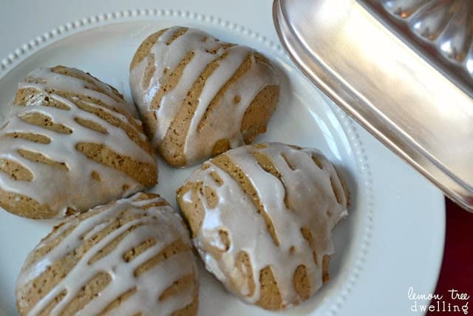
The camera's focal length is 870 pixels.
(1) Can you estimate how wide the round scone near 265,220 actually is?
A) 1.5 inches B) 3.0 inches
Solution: B
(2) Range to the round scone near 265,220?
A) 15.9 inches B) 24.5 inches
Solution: A
